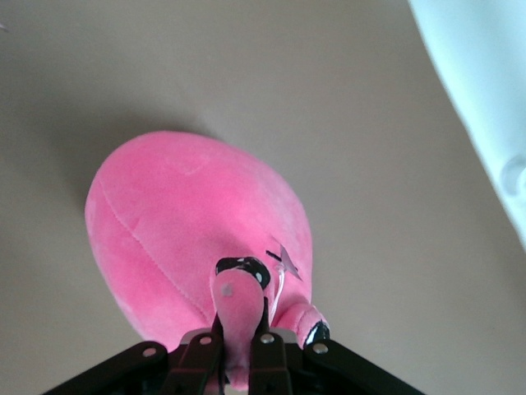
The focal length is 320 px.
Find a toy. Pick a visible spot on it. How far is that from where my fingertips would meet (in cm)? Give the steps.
Where the fingertips would meet: at (244, 314), depth ≈ 16.4 cm
Toy: at (200, 232), depth ≈ 24.4 cm
Forward = object depth - fingertip depth = 24.4 - 16.4 = 8.0 cm
Right of the fingertips ≈ -3.9 cm
Down from the fingertips ≈ -3.4 cm
Distance = √(forward² + right² + down²) = √(8.0² + (-3.9)² + (-3.4)²) = 9.5 cm
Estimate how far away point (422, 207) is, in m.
0.421
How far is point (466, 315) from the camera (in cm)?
47.9
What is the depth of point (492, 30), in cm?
40.1
